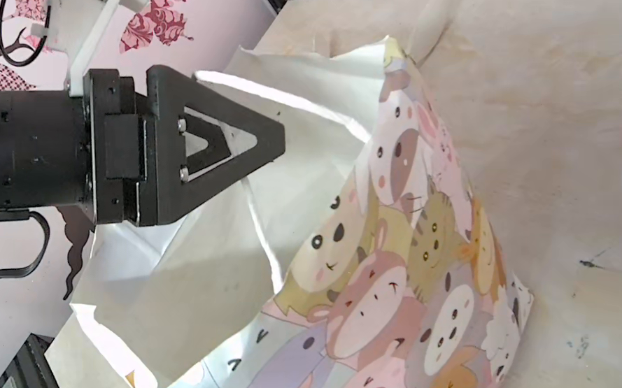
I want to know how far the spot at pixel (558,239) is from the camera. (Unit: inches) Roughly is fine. 18in
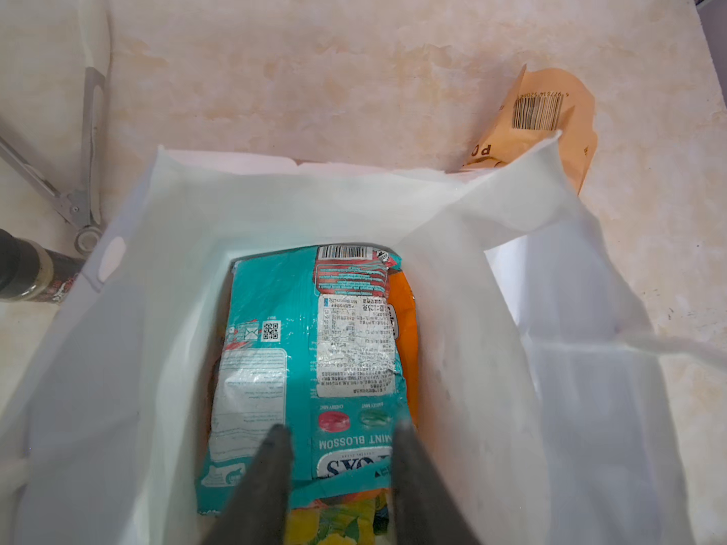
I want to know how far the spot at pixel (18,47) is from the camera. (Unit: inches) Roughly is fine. 11in
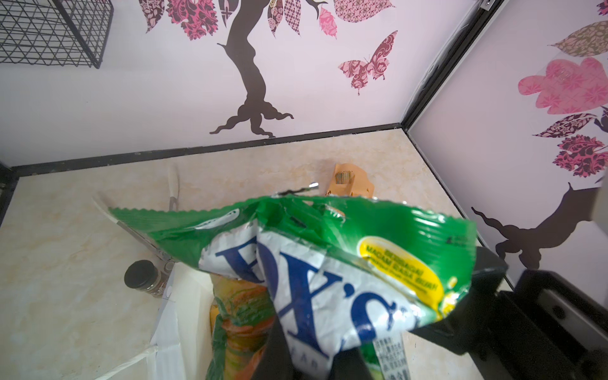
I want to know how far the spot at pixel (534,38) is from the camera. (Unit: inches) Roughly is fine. 20in
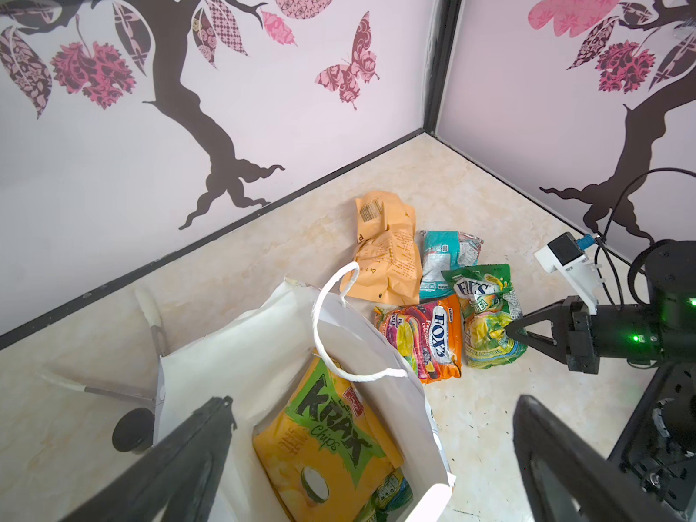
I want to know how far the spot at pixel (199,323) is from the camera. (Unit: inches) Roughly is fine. 21in
